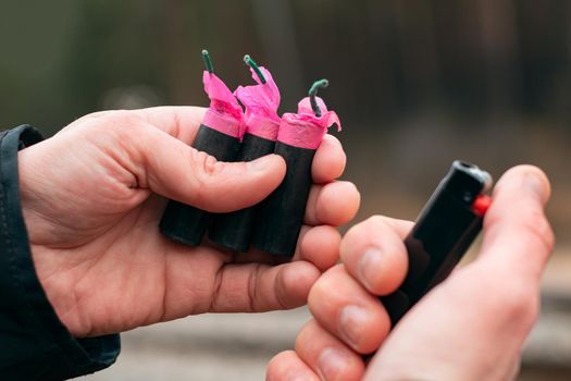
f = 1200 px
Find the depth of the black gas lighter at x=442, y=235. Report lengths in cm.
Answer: ~41.1cm
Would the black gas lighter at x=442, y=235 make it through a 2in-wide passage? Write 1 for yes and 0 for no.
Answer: 1
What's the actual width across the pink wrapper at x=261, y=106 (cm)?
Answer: ~1.3cm
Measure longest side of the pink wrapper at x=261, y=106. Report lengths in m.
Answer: ~0.029m
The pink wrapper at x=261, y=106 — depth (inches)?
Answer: ~19.3in
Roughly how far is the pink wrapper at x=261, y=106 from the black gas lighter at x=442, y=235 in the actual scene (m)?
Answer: ~0.114m
